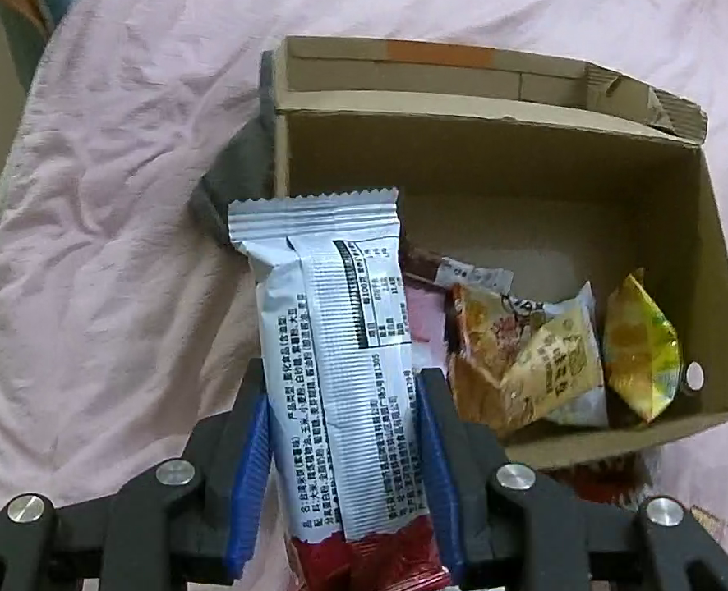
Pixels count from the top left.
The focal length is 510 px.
Q1. Is the distance from the camera to the point at (554, 527) greater than the distance to the point at (357, 564)?
[A] Yes
[B] No
A1. B

Q2. Out of the point at (296, 259) and the point at (724, 442), which one is the farther away?
[A] the point at (724, 442)
[B] the point at (296, 259)
A2. A

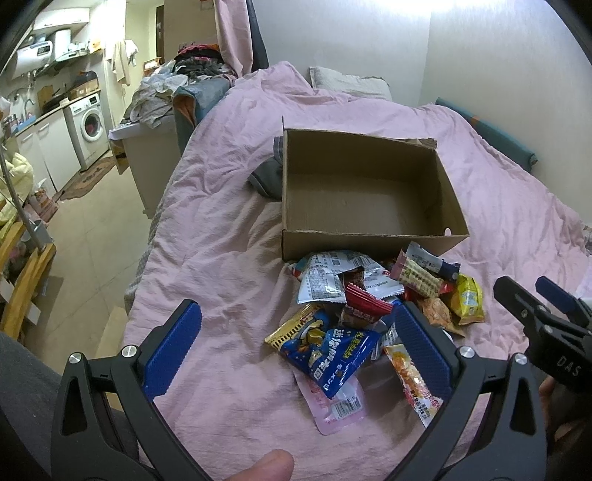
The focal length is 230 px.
Q3. Is the distance from the camera to the point at (328, 392) greater than the distance to the point at (127, 101)?
[A] No
[B] Yes
A3. A

Q4. Out of the point at (445, 114) and the point at (450, 86), which one is the farther away?
[A] the point at (450, 86)
[B] the point at (445, 114)
A4. A

